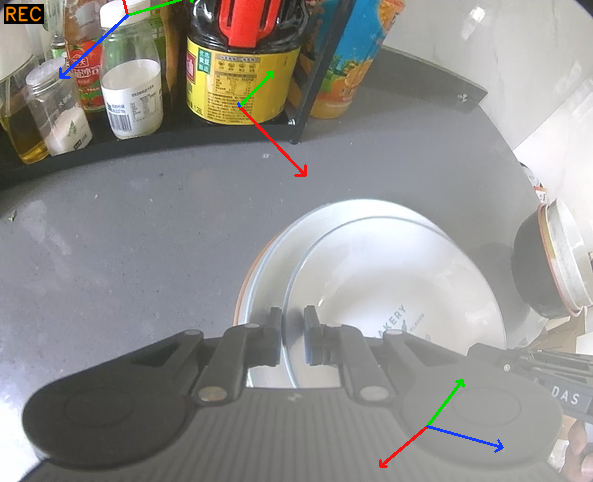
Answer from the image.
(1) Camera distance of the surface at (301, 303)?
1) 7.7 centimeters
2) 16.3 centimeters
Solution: 2
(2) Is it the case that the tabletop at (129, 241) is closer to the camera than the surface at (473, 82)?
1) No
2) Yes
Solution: 2
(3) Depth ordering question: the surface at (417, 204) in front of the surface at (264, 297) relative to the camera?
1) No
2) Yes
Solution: 1
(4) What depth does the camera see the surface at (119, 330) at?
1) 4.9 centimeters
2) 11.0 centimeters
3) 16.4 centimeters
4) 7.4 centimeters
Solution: 3
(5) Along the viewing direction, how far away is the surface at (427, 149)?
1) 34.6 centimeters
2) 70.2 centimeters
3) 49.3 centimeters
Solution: 1
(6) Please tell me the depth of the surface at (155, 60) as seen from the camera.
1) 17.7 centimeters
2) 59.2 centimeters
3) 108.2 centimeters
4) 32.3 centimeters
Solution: 1
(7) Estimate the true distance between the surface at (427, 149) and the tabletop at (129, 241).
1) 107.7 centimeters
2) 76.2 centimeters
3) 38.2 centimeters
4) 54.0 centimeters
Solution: 3
